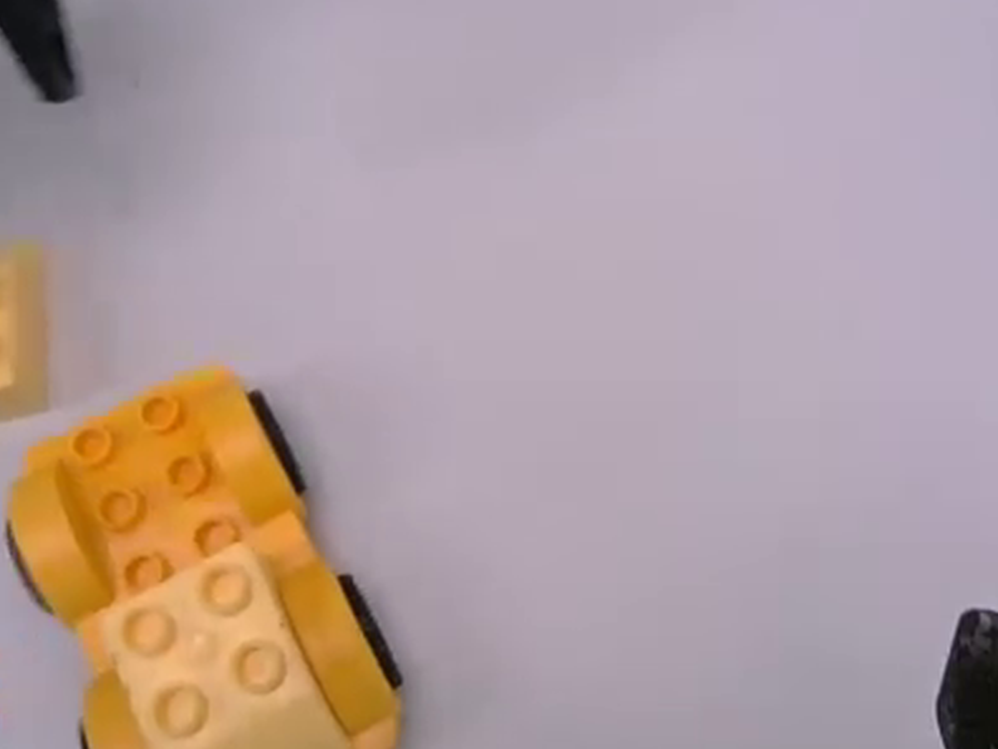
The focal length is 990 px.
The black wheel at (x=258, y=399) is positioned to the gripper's left.
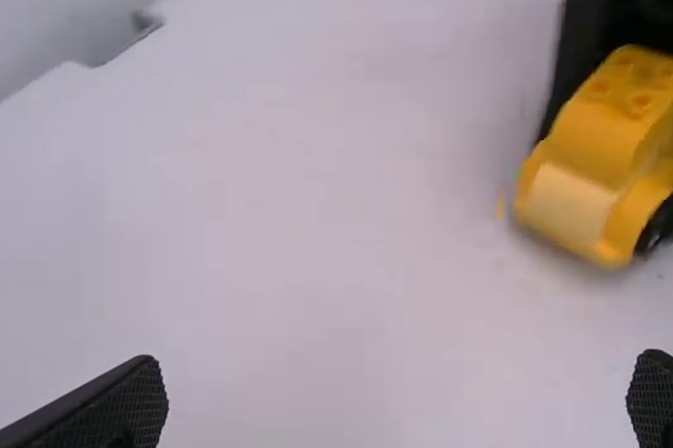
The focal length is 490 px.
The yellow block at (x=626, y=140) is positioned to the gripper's right.
